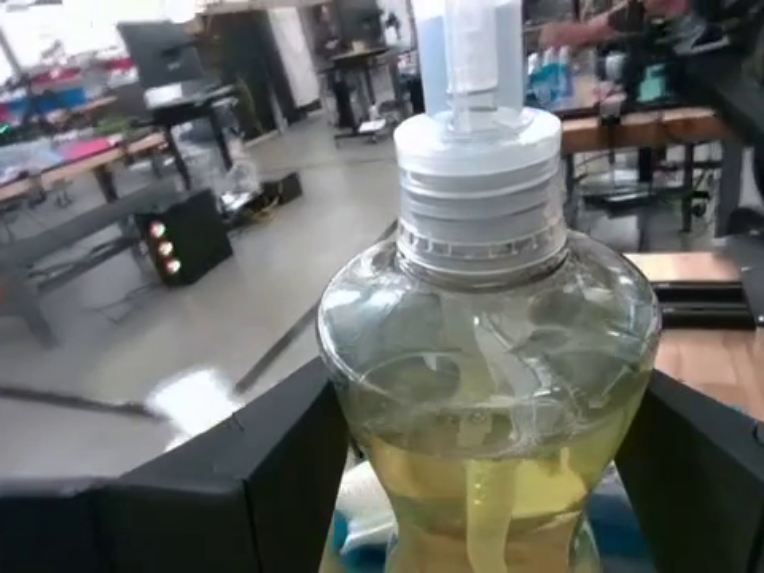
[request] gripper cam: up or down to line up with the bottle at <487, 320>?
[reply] Up
